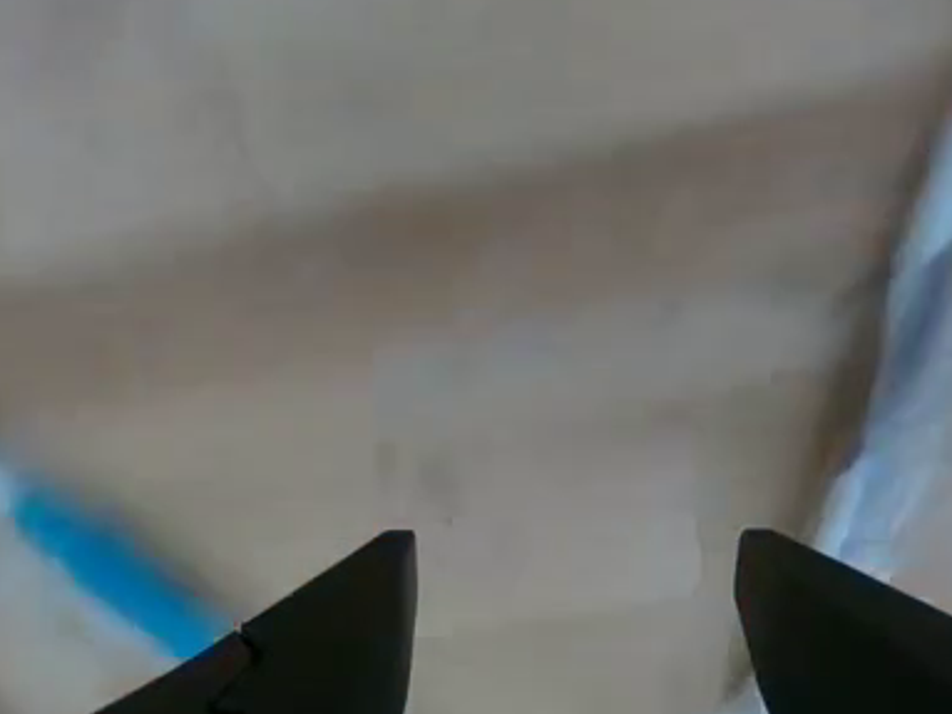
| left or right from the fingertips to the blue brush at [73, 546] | left |
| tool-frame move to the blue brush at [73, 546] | left: 10.1 cm, then down: 2.9 cm, then forward: 5.5 cm |
